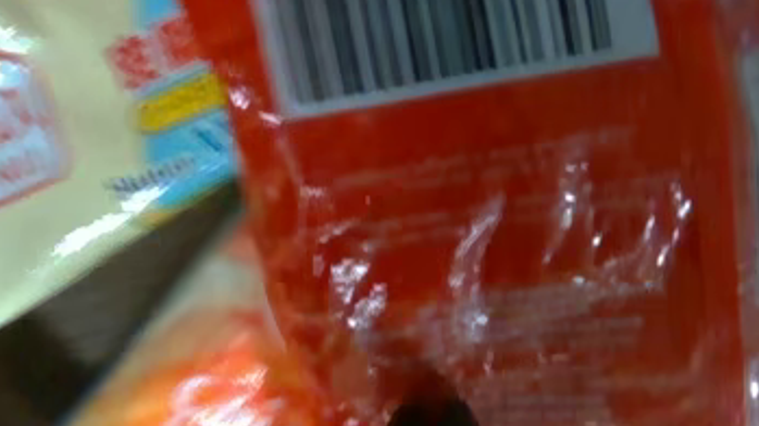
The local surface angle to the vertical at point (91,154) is 84 deg.
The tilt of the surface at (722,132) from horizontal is 2 deg.
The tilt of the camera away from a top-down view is 12 deg.
